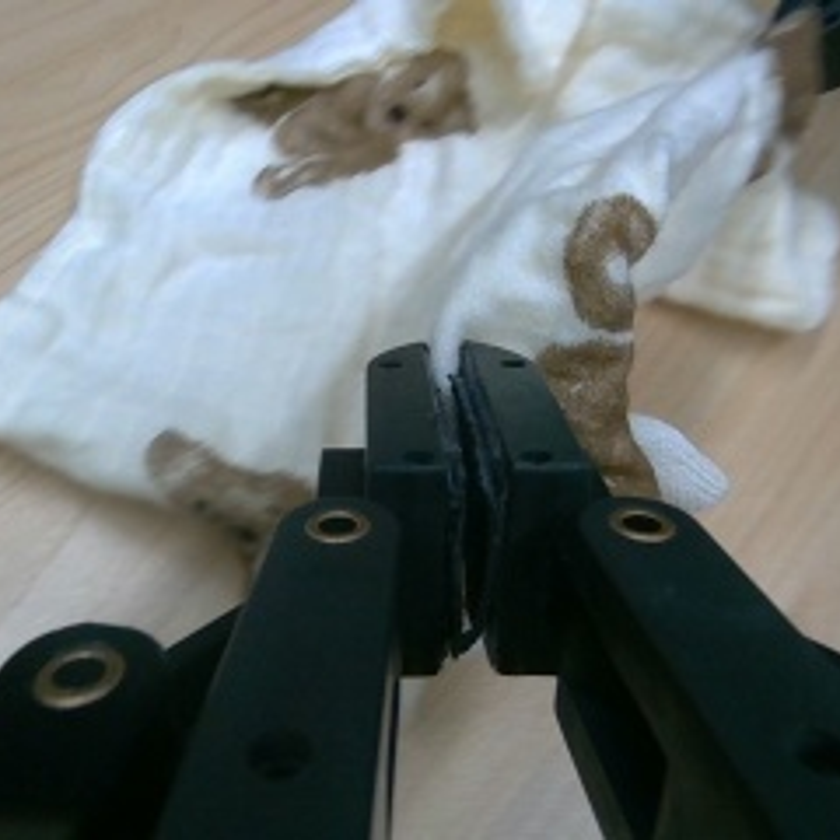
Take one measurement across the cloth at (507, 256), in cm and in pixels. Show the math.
Actual span: about 22.3 cm
Opposite edges: (19, 283), (837, 238)
Span in the image = sqrt((837 - 19)^2 + (283 - 238)^2) = 819 px
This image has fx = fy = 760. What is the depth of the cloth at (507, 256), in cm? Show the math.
Depth = focal length * actual span / span in the image = 760 * 22.3 / 819 = 20.7 cm
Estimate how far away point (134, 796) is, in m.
0.055
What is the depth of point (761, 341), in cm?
20.2
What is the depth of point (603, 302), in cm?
12.0
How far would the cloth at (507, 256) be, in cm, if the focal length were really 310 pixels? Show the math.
Depth = focal length * actual span / span in the image = 310 * 22.3 / 819 = 8.4 cm
